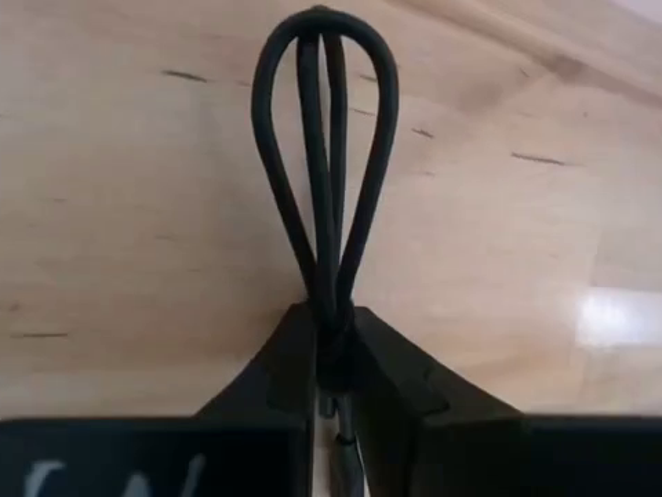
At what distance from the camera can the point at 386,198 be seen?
0.110 metres

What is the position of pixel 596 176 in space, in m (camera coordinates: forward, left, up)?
(0.149, -0.084, 0.023)

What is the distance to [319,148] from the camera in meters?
0.089

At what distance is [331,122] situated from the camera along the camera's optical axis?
3.77 inches

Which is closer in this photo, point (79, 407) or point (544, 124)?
point (79, 407)

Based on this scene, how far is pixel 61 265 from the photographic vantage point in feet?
0.252

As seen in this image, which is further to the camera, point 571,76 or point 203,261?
point 571,76

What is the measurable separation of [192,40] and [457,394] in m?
0.076

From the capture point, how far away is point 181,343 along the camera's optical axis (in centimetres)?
9.1

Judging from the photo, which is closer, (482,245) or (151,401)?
(151,401)

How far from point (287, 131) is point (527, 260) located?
0.286 ft

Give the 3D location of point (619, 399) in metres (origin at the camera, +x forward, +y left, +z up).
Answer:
(0.186, -0.114, -0.060)

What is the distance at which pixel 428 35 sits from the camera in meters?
0.107

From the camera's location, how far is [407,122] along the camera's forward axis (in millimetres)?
109

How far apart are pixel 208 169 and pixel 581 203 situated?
0.394 ft

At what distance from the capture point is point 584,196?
14.8 cm

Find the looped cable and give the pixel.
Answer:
(323,180)

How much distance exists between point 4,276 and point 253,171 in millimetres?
50
